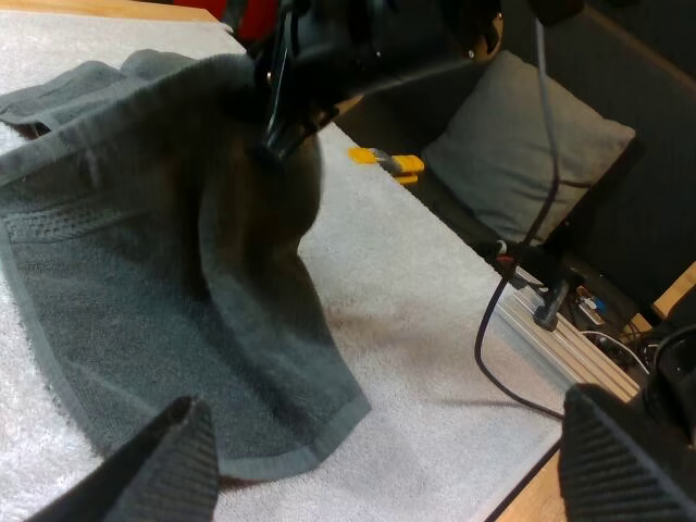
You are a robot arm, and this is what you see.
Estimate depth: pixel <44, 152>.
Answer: 42.1 cm
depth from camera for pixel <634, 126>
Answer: 120.3 cm
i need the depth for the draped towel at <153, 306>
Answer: 43.6 cm
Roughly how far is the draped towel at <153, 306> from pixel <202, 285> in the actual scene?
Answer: 3.5 cm
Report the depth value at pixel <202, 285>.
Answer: 45.3 cm
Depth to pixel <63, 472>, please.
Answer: 34.2 cm
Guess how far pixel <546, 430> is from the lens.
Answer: 49.1 cm
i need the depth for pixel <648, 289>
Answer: 123.1 cm
